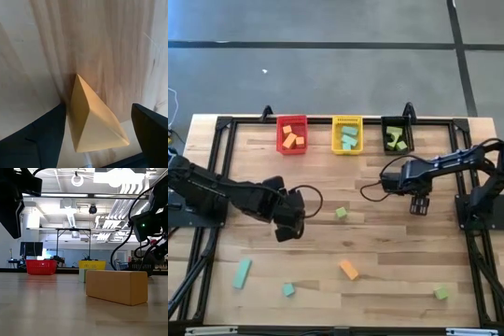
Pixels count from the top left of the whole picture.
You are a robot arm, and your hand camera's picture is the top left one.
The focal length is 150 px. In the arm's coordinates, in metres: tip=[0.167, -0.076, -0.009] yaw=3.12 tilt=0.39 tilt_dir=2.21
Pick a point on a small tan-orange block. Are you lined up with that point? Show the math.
Small tan-orange block: pixel (92, 118)
Spot straight below the gripper: (100, 110)
Gap right in the picture ~ -0.011 m
Gap up in the picture ~ 0.019 m (measured parallel to the ground, though from here the point appears below the landing spot)
Picture right, in the arm's axes = (cos(yaw), sin(yaw)) = (cos(3.12), sin(3.12)) = (-1.000, 0.022)
Picture up, in the arm's axes = (-sin(yaw), cos(yaw)) = (-0.022, -1.000)
Move = gap right * picture right + gap up * picture up = -0.011 * (-1.000, 0.022) + 0.019 * (-0.022, -1.000) = (0.011, -0.019) m
Goal = tip + move = (0.167, -0.076) + (0.011, -0.019) = (0.178, -0.095) m
Length of the move = sqrt(0.011**2 + (-0.019)**2) = 0.022 m
Lined up (within 0.02 m)? 0.022 >= 0.02, so no
